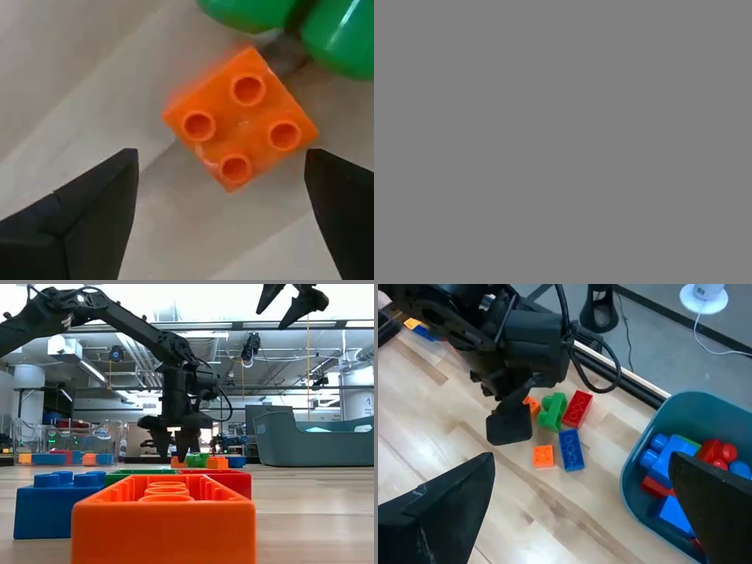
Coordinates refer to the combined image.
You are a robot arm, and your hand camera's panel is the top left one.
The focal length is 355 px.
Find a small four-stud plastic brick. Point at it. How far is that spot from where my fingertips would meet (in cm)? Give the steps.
Where the fingertips would meet: at (224, 162), depth ≈ 11.0 cm
Small four-stud plastic brick: at (240, 119), depth ≈ 9.8 cm
Ahead = object depth − fingertip depth = 9.8 − 11.0 = -1.2 cm
Right of the fingertips ≈ 0.3 cm
Down from the fingertips ≈ -1.4 cm
Straight-line distance = √(ahead² + right² + down²) = √((-1.2)² + 0.3² + (-1.4)²) = 1.9 cm
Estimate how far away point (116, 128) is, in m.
0.122
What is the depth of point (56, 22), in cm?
11.2
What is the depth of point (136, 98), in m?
0.119
